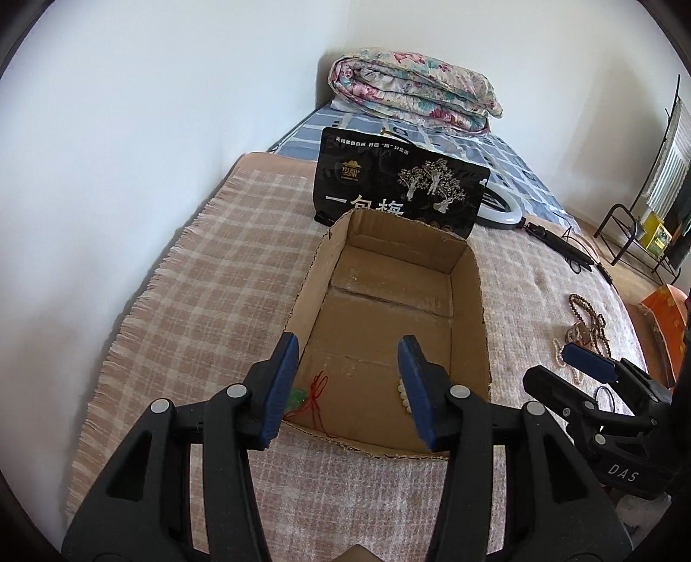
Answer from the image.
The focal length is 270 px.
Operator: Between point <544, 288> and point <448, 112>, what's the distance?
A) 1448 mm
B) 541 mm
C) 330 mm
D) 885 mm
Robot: D)
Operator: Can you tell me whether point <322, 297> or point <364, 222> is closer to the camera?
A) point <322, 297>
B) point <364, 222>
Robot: A)
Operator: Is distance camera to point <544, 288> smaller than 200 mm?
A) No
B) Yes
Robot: A)
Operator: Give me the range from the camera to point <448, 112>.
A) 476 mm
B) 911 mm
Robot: B)
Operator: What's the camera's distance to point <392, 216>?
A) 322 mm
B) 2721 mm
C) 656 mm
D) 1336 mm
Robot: A)
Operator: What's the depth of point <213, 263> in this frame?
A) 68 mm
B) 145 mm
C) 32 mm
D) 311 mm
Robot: D)
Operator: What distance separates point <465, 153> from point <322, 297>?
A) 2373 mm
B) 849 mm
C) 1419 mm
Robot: B)
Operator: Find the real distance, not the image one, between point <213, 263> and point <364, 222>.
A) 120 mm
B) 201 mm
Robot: B)
